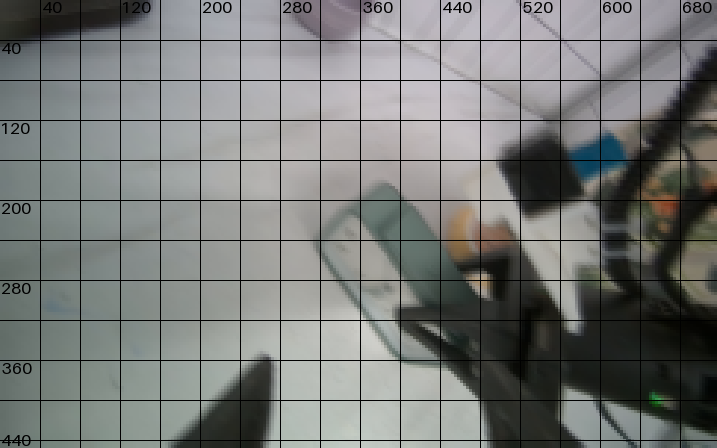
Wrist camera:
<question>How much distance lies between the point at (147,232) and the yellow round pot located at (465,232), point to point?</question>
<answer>Around 12.5 inches</answer>
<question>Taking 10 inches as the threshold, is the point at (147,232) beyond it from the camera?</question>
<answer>Nope</answer>
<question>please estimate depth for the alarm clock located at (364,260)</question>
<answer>Around 8.4 inches</answer>
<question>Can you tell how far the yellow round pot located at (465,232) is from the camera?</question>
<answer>Around 12.7 inches</answer>
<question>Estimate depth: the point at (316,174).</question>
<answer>Around 10.9 inches</answer>
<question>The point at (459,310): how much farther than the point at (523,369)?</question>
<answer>Around 0.9 inches</answer>
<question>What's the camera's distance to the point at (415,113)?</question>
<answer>Around 15.9 inches</answer>
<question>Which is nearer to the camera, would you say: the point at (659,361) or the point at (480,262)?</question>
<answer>The point at (659,361)</answer>
